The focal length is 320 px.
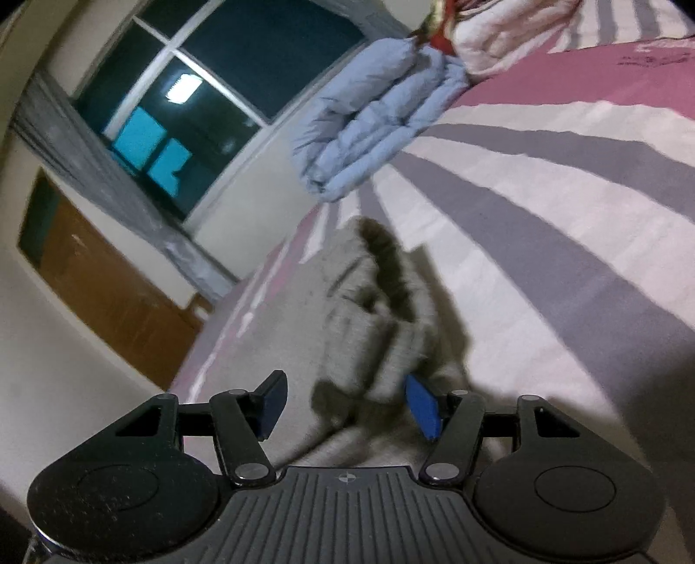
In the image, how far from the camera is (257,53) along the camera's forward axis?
1.374 metres

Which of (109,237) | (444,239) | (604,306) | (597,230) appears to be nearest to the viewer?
(604,306)

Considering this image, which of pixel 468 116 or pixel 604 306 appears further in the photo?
pixel 468 116

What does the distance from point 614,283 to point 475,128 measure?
410 mm

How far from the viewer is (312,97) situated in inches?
59.12

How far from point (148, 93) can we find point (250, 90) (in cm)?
69.0

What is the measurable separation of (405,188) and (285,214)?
138.5cm

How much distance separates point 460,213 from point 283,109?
5.365 ft

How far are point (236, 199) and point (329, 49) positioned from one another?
3.329 ft

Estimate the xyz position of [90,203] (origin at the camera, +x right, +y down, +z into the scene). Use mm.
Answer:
(-1726, -643, 1591)

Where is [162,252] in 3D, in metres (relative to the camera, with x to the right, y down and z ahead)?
(-1.113, -0.281, 1.701)

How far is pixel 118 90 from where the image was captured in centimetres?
135.2

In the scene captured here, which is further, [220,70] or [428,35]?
[220,70]

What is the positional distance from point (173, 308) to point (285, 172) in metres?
1.154

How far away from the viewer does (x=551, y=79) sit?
343 mm

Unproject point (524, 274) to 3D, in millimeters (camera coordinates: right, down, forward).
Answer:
(110, -16, 181)

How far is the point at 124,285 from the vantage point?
184.9cm

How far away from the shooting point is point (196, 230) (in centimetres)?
177.6

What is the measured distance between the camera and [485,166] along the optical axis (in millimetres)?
317

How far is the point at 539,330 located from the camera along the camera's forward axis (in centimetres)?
14.8

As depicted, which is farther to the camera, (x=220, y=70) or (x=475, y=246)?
(x=220, y=70)

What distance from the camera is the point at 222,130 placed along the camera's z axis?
5.151 feet

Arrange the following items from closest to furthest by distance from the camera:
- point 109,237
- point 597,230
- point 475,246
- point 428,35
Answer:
point 597,230 → point 475,246 → point 428,35 → point 109,237
